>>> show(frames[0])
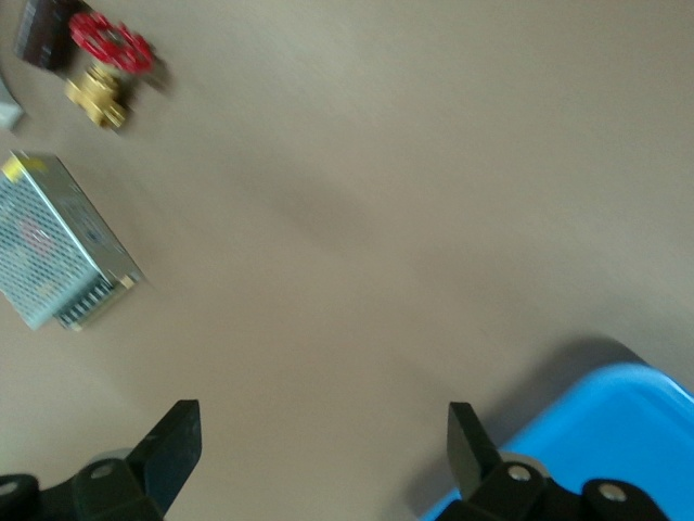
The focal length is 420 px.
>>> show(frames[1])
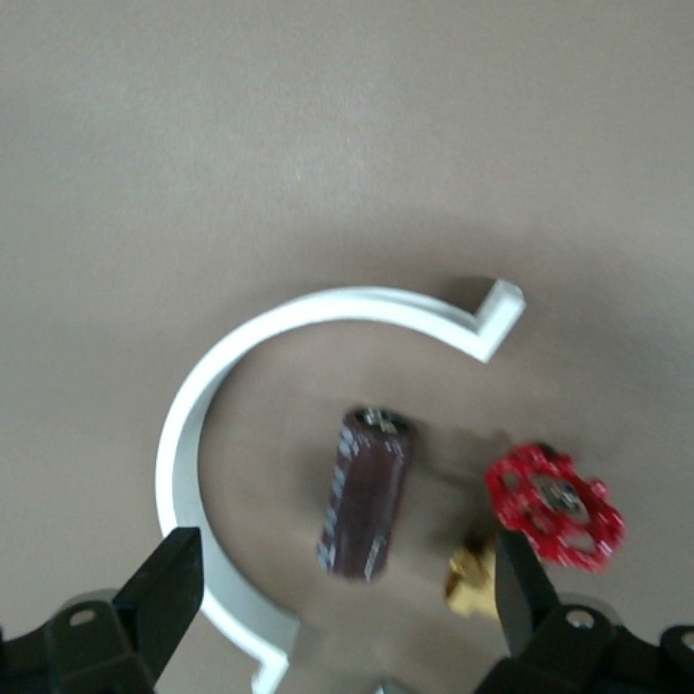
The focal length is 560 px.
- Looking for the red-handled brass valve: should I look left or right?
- right
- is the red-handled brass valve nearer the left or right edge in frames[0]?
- left
